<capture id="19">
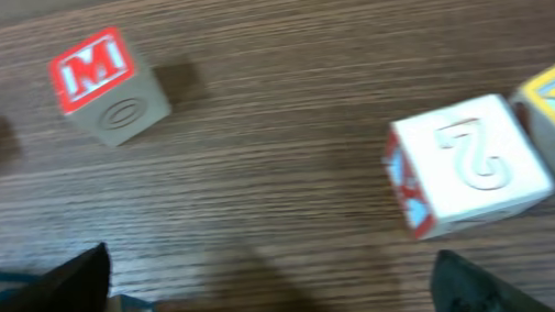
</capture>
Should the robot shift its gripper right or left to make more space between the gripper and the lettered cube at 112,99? right
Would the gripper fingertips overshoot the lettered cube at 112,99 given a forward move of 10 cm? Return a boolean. true
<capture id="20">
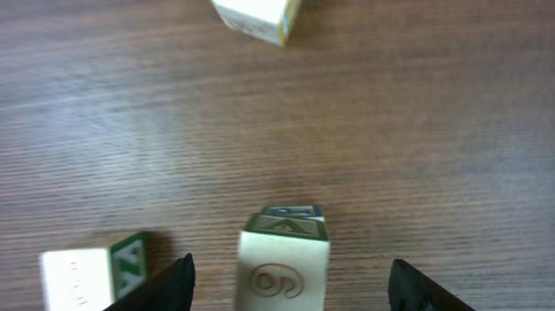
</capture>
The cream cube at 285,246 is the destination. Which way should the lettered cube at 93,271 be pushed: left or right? right
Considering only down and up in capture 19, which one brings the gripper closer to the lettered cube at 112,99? up
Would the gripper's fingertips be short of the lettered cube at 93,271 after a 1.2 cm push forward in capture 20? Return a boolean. true
